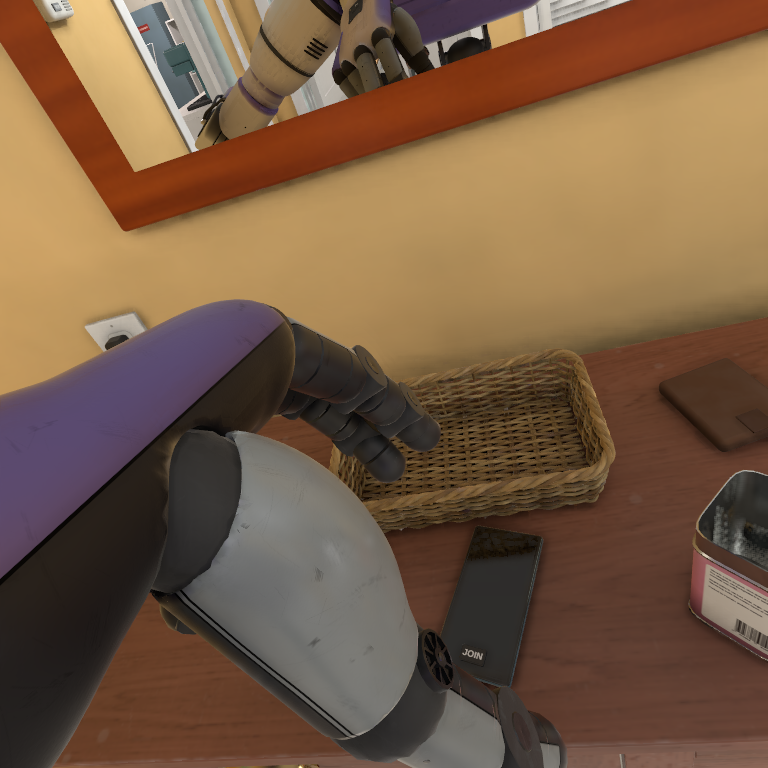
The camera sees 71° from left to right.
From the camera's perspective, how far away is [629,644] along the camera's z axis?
0.439 m

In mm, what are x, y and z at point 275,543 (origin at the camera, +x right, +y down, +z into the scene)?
(-25, 37, 123)

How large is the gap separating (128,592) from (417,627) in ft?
0.301

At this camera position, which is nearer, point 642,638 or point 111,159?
point 642,638

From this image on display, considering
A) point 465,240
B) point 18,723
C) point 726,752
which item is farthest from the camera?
point 465,240

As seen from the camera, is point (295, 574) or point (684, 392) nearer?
point (295, 574)

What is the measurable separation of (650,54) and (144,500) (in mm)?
595

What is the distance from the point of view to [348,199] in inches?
24.94

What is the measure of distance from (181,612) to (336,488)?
4.6cm

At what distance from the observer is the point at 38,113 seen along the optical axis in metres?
0.592

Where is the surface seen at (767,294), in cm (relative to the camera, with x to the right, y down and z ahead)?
(48.4, -11.3, 68.1)

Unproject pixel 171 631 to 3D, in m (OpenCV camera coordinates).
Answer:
(-0.231, 0.269, 0.586)

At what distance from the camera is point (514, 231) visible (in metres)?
0.647

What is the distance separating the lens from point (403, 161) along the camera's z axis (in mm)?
602

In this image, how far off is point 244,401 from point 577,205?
1.886 ft

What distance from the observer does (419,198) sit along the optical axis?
0.628 m

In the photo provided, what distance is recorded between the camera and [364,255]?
2.225 ft

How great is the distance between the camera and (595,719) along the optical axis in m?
0.407

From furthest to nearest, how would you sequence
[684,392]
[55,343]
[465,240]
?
[55,343]
[465,240]
[684,392]

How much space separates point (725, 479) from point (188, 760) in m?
0.560

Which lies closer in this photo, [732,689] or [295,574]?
[295,574]

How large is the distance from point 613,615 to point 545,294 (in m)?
0.394

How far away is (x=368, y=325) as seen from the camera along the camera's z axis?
746mm
